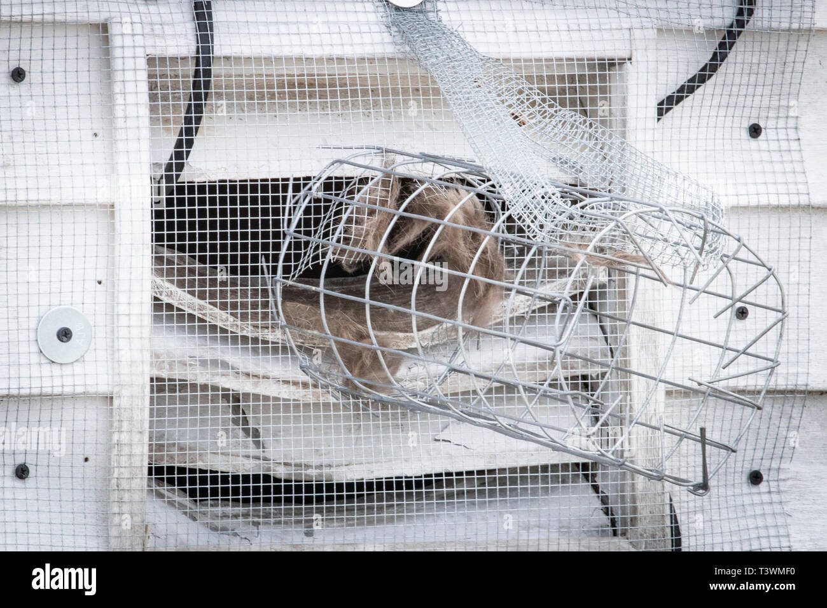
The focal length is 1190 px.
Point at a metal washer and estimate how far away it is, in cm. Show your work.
Location: (55, 343)
Endpoints: (60, 362), (68, 306)
Apparent size = √((68 - 60)² + (362 - 306)²) = 57 px
Physical size ≈ 3.8 cm
Depth = focal length · physical size / apparent size = 1190 · 3.8 / 57 = 79.3 cm
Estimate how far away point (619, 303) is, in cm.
83.7
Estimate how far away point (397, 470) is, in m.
0.835
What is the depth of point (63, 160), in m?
0.801
